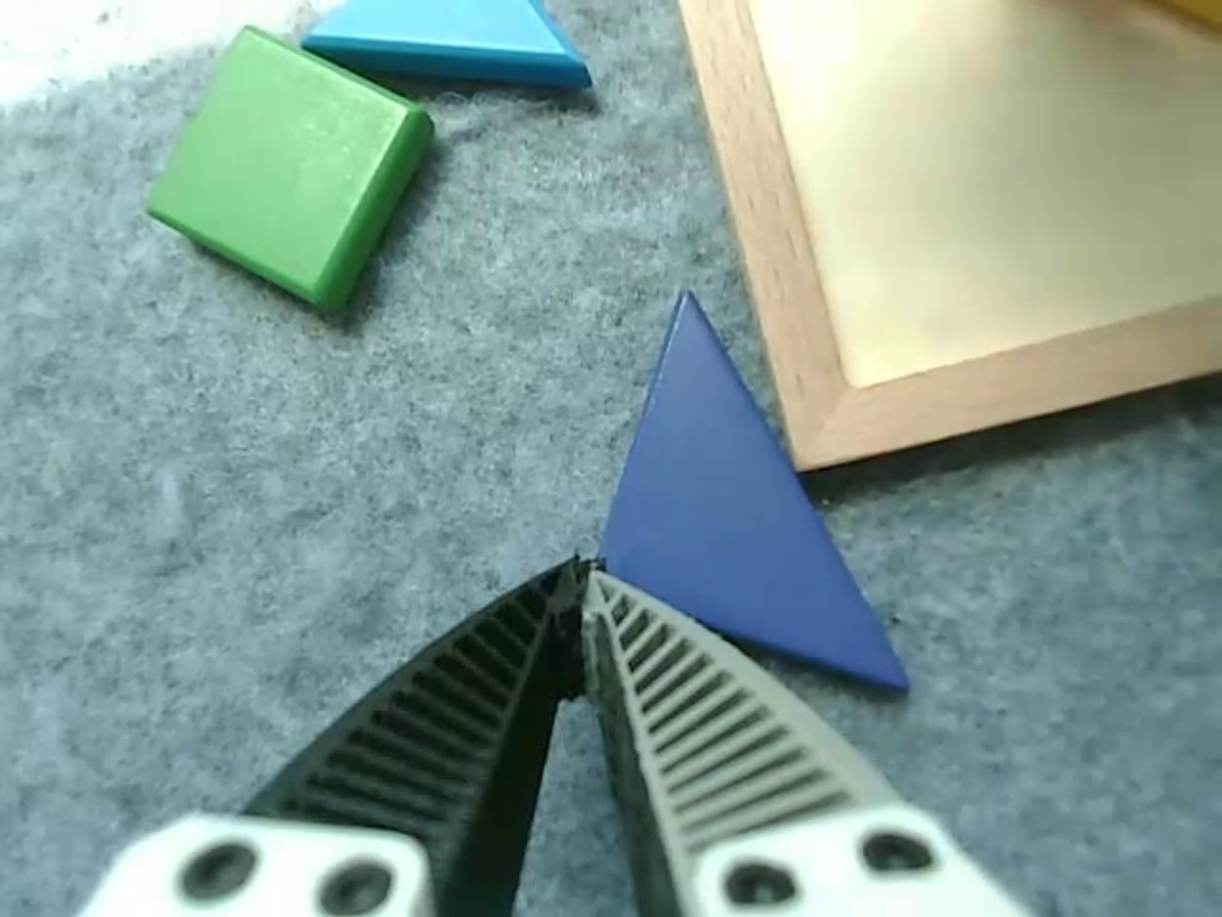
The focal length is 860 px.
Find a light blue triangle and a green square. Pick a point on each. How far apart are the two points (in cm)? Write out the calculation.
Light blue triangle: at (459, 41), depth ≈ 13.5 cm
Green square: at (287, 161), depth ≈ 13.6 cm
Gap across the image ≈ 3.3 cm
Depth gap = 13.6 − 13.5 = 0.1 cm
Straight-line distance = √(gap across the image² + depth gap²) = √(3.3² + 0.1²) = 3.3 cm
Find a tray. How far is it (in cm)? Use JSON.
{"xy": [755, 193], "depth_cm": 12.8}
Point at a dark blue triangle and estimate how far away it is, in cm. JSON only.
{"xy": [736, 516], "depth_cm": 12.5}
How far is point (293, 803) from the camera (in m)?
0.08
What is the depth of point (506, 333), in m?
0.14
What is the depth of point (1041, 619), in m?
0.12
